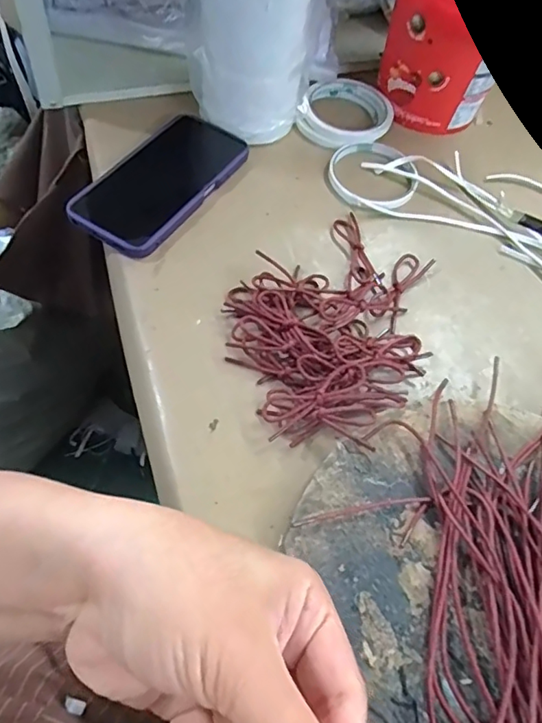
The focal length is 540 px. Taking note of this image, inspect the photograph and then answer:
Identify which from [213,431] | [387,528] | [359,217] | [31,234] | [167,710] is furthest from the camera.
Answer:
[31,234]

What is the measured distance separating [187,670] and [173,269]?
310 mm

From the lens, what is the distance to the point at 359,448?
343mm

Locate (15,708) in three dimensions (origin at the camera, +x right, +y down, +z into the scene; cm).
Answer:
(-16.8, 22.8, 35.3)

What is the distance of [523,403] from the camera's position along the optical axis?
1.275 feet

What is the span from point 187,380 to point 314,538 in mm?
137

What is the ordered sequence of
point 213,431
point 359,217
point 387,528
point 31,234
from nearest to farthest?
point 387,528 < point 213,431 < point 359,217 < point 31,234

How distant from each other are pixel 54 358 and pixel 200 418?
48.6cm

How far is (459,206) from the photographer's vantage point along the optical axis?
0.478 m

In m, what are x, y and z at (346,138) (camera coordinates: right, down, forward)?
(0.070, -0.207, 0.498)

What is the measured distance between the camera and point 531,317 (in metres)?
0.425

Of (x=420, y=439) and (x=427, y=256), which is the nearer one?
(x=420, y=439)

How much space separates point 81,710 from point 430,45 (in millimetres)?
577

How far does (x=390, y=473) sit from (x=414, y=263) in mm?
188

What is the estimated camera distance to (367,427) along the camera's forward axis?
349 millimetres

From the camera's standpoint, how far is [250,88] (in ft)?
1.483

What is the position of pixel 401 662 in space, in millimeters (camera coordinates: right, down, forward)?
(70, 160, 286)

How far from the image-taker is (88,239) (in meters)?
0.624

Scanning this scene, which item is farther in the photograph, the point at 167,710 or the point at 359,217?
the point at 359,217

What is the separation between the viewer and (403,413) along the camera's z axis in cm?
35.8

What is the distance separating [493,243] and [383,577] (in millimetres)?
301

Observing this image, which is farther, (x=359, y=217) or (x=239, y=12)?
(x=359, y=217)

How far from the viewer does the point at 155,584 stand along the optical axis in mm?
160
